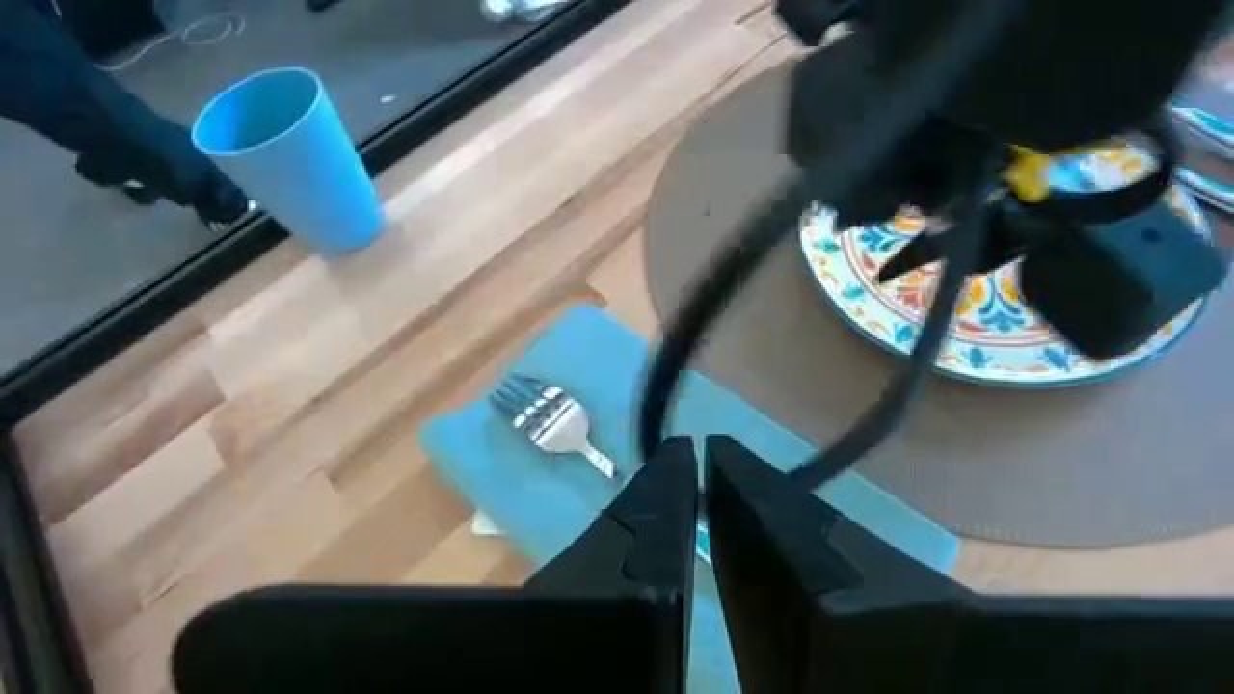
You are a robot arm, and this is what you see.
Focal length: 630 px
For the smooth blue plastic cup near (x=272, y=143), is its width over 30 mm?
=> Yes
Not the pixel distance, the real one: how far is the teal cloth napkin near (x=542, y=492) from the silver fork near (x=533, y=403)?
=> 48 mm
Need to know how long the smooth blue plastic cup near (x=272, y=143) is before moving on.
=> 119 mm
